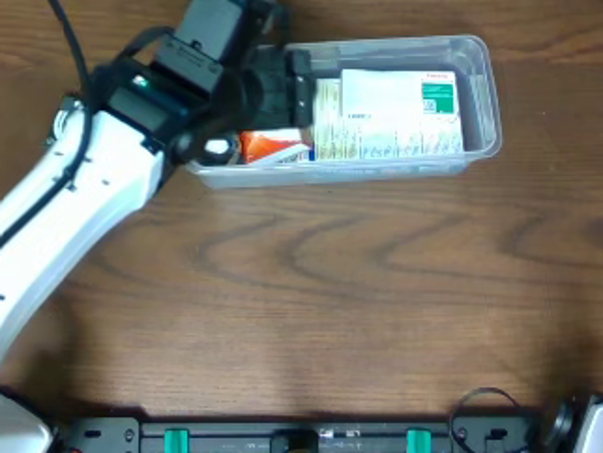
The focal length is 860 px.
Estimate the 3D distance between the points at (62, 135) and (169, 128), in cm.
6.6
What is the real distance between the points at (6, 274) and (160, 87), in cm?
16.5
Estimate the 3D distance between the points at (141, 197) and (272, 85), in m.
0.199
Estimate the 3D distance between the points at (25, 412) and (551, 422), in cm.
43.7
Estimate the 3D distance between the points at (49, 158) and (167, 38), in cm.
13.5
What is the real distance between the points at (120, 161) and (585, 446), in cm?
43.9
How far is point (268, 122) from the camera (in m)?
0.709
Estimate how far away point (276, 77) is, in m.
0.703
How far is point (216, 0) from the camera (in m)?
0.583
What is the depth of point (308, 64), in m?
0.719
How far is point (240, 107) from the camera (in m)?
0.671
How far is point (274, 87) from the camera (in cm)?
70.4
